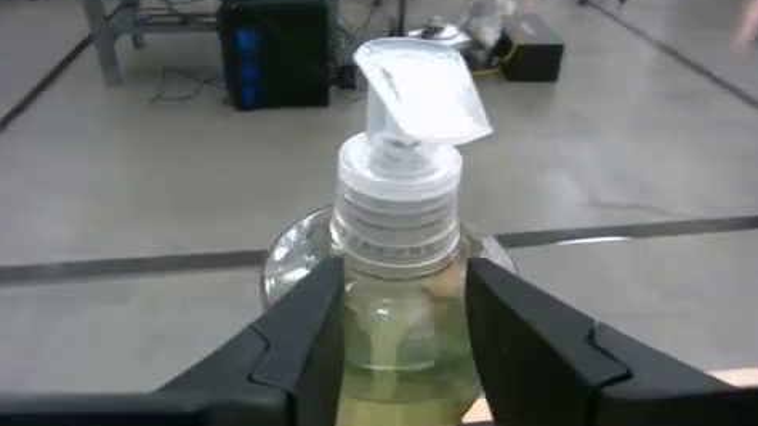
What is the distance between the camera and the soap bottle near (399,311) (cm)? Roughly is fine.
Estimated at 11 centimetres.
